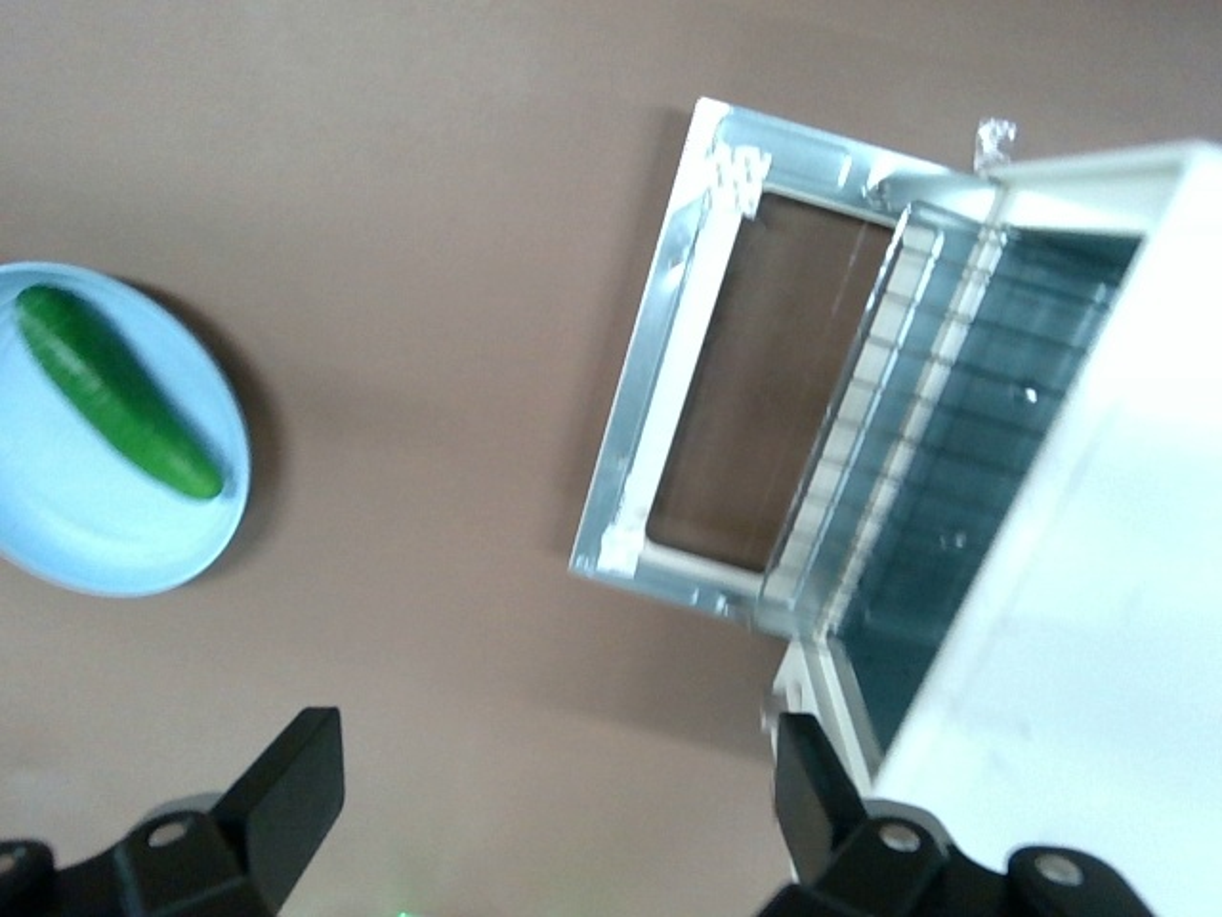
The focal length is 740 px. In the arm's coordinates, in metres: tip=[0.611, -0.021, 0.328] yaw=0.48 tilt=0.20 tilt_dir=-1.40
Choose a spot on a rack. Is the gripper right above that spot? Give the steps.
Rack: pixel (955, 421)
Going straight down, the gripper lands at: (635, 387)
Gap right in the picture ≈ 0.186 m
Gap up in the picture ≈ -0.019 m
Picture right, in the arm's axes = (cos(yaw), sin(yaw)) = (cos(0.48), sin(0.48)) = (0.887, 0.462)
Picture up, in the arm's axes = (-sin(yaw), cos(yaw)) = (-0.462, 0.887)
Move = gap right × picture right + gap up × picture up = 0.186 × (0.887, 0.462) + (-0.019) × (-0.462, 0.887) = (0.174, 0.069) m
Goal = tip + move = (0.611, -0.021) + (0.174, 0.069) = (0.785, 0.048) m
Length of the move = √(0.174² + 0.069²) = 0.187 m
Lined up (within 0.02 m)? 0.187 ≥ 0.02, so no
